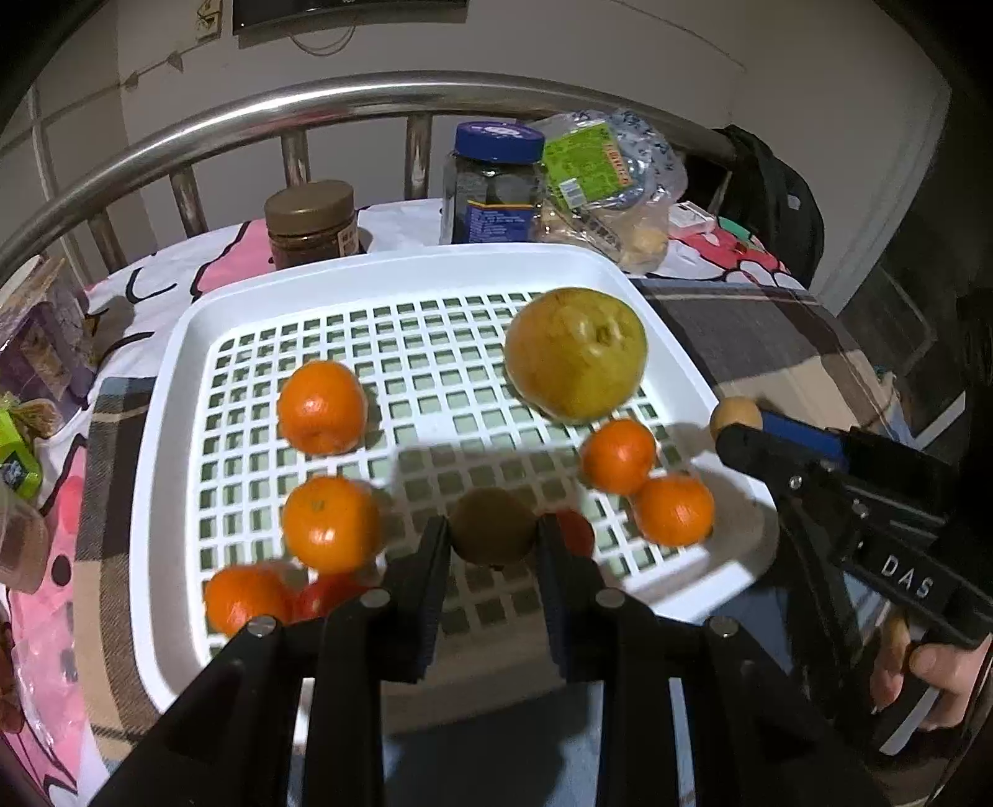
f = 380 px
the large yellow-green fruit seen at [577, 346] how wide 2.7 inches
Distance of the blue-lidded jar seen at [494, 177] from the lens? 8.4 inches
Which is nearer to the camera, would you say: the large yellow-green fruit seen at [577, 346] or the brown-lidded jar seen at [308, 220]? The large yellow-green fruit
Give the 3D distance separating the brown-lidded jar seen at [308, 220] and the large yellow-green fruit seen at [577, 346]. 8.2 inches
